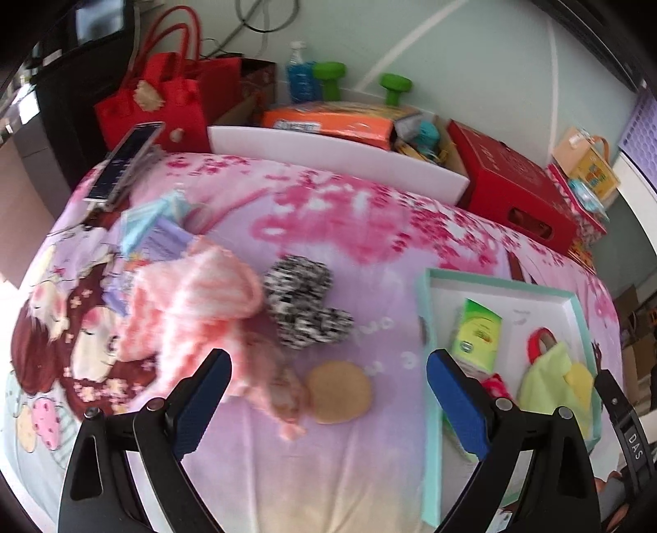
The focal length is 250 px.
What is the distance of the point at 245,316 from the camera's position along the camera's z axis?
6.50 inches

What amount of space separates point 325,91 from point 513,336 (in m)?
0.589

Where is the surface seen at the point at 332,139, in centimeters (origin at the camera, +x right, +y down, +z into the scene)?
(0.8, -20.1, 31.6)

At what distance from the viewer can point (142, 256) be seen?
193 millimetres

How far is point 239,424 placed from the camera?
0.161 m

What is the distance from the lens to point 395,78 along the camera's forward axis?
40.0 centimetres

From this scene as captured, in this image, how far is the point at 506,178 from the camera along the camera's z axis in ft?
1.142

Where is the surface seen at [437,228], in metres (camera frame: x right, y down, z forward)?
(0.141, -0.069, 0.297)

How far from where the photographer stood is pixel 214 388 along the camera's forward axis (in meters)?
0.087

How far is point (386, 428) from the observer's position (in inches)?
6.85

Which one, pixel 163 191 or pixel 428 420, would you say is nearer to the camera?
pixel 428 420

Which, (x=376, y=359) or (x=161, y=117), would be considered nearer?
(x=376, y=359)

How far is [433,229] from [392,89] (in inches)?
14.79

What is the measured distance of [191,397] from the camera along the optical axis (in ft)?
0.233

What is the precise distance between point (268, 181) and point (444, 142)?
38.4 centimetres

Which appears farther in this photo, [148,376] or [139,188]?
[139,188]

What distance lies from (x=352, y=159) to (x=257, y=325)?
27.0cm

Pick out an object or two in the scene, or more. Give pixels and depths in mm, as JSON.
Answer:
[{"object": "fuzzy pink garment", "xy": [197, 312], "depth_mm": 144}, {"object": "round tan puff", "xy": [340, 392], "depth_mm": 172}]
